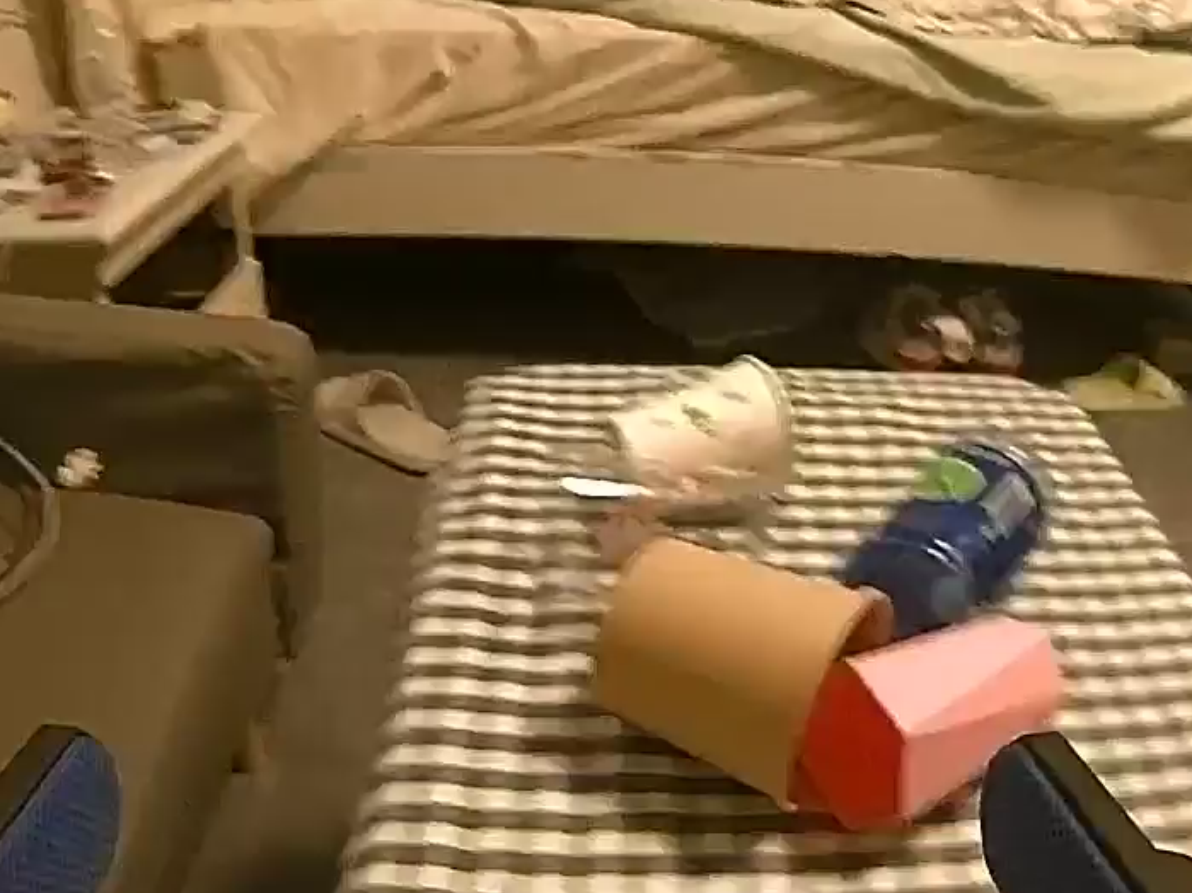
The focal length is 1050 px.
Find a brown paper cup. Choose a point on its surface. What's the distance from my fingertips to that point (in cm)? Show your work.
Where the fingertips would meet: pixel (546, 710), depth: about 13.1 cm
Brown paper cup: pixel (715, 653), depth: about 35.1 cm
Forward = object depth - fingertip depth = 35.1 - 13.1 = 22.0 cm
Right of the fingertips: about 5.7 cm
Down from the fingertips: about 3.9 cm
Distance = sqrt(forward^2 + right^2 + down^2) = sqrt(22.0^2 + 5.7^2 + 3.9^2) = 23.1 cm
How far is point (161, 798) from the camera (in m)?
0.67
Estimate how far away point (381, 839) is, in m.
0.36
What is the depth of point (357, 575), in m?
1.26
